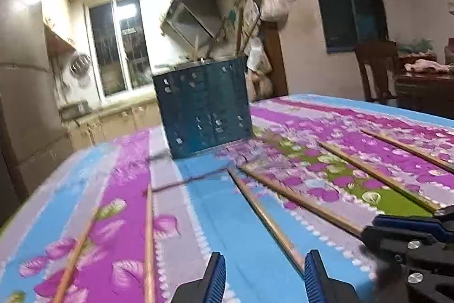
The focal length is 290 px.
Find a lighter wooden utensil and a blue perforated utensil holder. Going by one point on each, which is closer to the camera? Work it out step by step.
Lighter wooden utensil: pixel (272, 227), depth ≈ 21.8 cm
Blue perforated utensil holder: pixel (203, 101), depth ≈ 42.4 cm
Comparison: 21.8 < 42.4
Closer: lighter wooden utensil
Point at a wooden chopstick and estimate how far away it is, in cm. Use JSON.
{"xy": [443, 163], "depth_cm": 26.9}
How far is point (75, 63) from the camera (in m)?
2.73
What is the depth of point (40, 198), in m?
0.40
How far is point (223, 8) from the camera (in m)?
2.14
